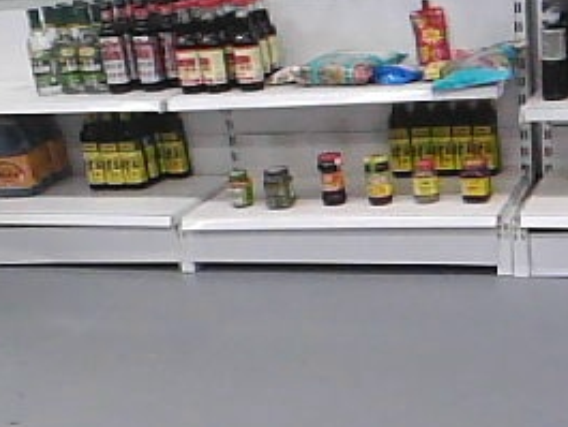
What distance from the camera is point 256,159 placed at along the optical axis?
3231 mm

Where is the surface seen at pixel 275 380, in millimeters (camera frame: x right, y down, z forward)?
(-21, 356, 2255)

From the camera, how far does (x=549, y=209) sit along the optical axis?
102.26 inches

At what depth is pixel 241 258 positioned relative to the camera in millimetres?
2890

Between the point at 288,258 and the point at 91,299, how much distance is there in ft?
1.705

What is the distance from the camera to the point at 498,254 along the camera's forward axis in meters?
2.602

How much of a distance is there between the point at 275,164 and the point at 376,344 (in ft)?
3.233

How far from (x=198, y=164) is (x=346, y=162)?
50.6 cm

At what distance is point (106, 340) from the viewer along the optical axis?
260.3 cm

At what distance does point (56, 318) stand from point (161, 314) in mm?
279

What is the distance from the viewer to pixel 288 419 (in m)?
2.083

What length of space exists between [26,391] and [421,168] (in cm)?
111.0

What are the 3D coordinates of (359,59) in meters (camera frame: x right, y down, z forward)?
(0.198, -0.408, 2.848)

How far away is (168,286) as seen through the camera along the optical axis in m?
2.889

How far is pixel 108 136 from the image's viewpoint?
3.211 m

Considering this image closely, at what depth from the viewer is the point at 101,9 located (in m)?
3.115

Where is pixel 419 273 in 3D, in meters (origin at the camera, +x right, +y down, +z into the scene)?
(0.343, 0.155, 2.716)

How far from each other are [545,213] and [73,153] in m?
1.610

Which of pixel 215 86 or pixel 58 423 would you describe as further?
pixel 215 86
